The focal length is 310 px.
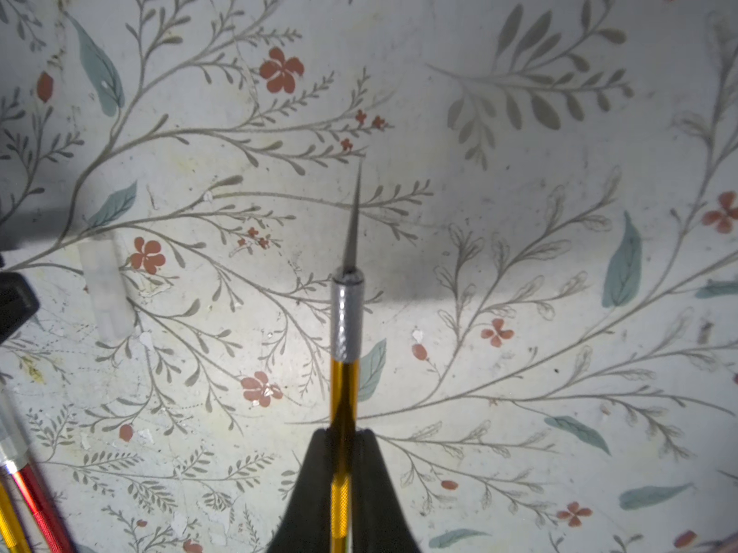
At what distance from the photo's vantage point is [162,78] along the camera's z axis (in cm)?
10.8

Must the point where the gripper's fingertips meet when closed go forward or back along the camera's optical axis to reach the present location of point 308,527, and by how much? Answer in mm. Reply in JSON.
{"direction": "back", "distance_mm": 36}

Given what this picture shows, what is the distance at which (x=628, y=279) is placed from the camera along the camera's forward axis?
128 mm

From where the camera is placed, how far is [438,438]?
0.496ft

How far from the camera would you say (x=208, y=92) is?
11.0 centimetres

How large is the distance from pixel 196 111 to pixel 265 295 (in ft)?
0.235

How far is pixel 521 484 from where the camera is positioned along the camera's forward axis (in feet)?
0.518

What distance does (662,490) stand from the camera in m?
0.157

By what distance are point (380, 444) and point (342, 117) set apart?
137 mm

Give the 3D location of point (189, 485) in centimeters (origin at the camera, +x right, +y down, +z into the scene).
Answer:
(-9.8, 10.6, 16.3)

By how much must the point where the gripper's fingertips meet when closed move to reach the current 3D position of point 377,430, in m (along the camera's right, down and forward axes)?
(0.010, 0.020, 0.055)

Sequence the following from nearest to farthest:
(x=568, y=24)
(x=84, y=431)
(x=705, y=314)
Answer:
1. (x=568, y=24)
2. (x=705, y=314)
3. (x=84, y=431)

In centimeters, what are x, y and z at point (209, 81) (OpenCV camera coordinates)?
(-5.9, -6.7, 10.9)

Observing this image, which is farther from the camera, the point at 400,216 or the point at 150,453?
the point at 150,453

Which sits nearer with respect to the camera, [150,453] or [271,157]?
[271,157]

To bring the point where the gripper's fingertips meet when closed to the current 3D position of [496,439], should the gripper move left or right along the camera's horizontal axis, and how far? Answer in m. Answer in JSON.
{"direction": "right", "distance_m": 0.065}

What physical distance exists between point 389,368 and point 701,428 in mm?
137

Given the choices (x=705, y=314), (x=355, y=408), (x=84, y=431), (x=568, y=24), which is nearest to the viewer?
(x=355, y=408)

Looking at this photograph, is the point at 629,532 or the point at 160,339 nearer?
the point at 160,339

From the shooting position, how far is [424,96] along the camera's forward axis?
0.110 metres

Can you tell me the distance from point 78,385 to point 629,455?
26.5 centimetres

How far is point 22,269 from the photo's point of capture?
0.424ft

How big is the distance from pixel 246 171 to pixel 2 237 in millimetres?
117

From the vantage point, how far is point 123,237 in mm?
125

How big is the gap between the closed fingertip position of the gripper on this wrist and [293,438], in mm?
70

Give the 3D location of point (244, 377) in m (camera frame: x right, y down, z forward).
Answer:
(-0.059, 0.044, 0.143)

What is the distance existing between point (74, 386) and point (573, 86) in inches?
9.74
